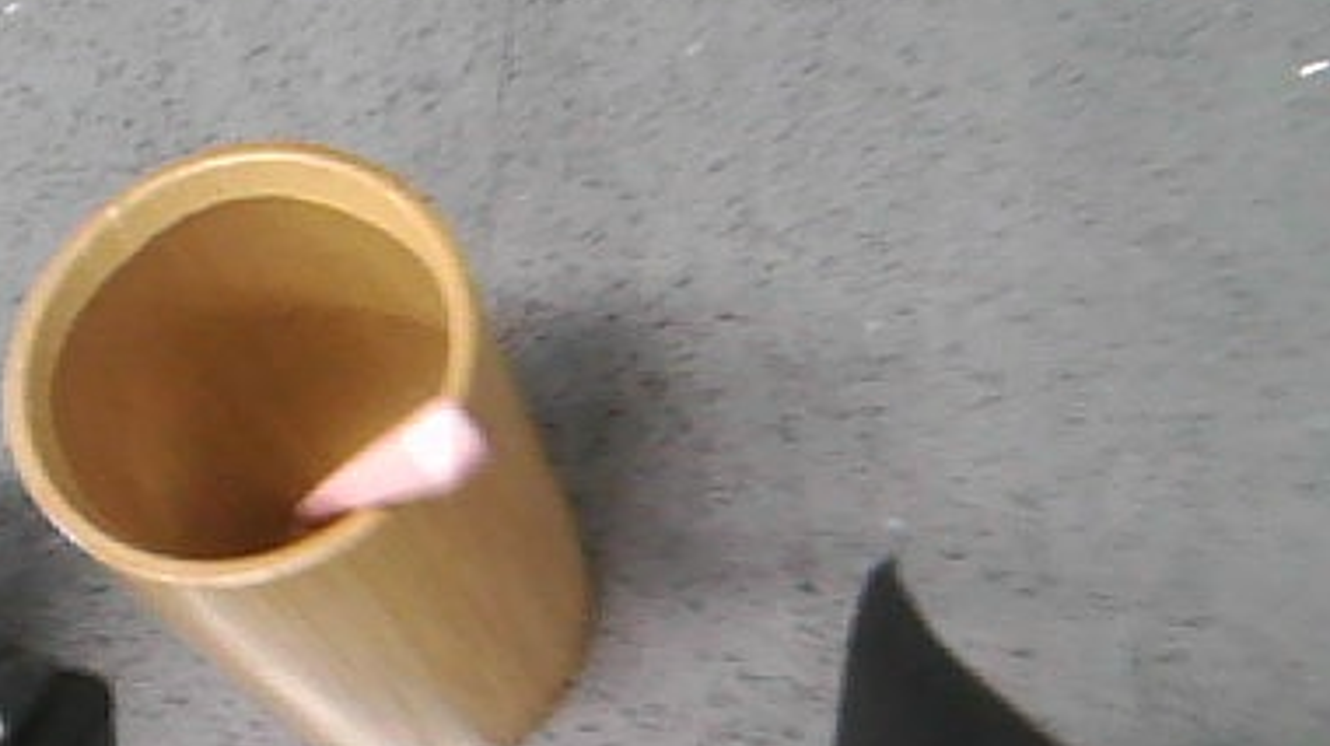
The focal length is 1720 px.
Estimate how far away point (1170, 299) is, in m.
0.390
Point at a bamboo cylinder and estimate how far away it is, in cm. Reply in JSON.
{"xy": [267, 302], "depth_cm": 33.6}
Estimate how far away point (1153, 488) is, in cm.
37.1
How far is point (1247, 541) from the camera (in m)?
0.361
